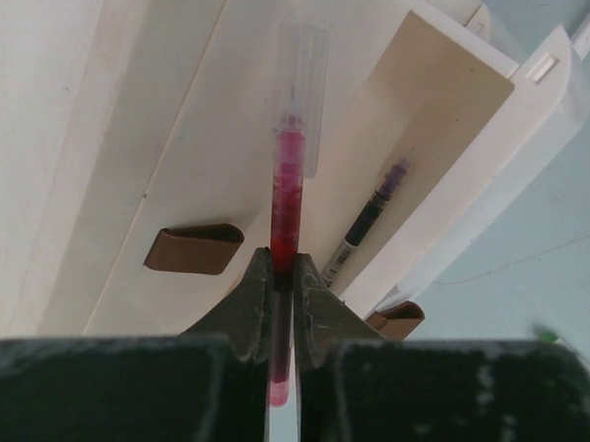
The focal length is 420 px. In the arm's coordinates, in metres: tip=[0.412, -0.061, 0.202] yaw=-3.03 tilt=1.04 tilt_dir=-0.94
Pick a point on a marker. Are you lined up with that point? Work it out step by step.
Marker: pixel (373, 207)
Spot straight below the gripper: (367, 244)
Gap right in the picture ≈ -0.019 m
Gap up in the picture ≈ 0.015 m
Picture right, in the arm's axes = (cos(yaw), sin(yaw)) = (cos(-3.03), sin(-3.03)) = (-0.994, -0.111)
Picture up, in the arm's axes = (-sin(yaw), cos(yaw)) = (0.111, -0.994)
Move = gap right · picture right + gap up · picture up = -0.019 · (-0.994, -0.111) + 0.015 · (0.111, -0.994) = (0.021, -0.013) m
Target = tip + move = (0.412, -0.061) + (0.021, -0.013) = (0.433, -0.074) m
Distance to move = √(0.021² + (-0.013)²) = 0.025 m
Lined up (within 0.02 m)? 0.025 ≥ 0.02, so no
